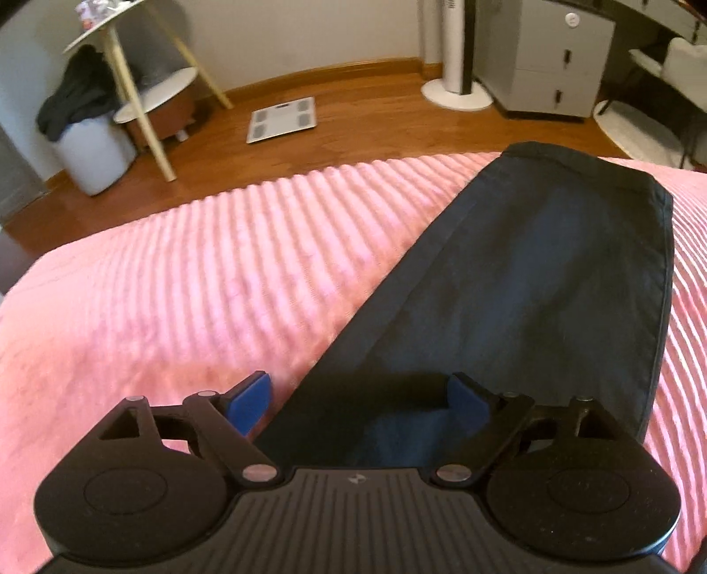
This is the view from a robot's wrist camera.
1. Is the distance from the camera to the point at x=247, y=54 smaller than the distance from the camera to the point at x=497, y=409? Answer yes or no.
no
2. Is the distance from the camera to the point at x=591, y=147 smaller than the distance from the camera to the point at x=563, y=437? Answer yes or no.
no
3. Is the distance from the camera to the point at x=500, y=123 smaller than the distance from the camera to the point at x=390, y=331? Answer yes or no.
no
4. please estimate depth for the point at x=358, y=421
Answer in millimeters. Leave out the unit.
127
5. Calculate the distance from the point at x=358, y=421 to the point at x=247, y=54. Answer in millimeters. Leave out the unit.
1427
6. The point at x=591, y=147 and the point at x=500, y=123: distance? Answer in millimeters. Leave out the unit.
377
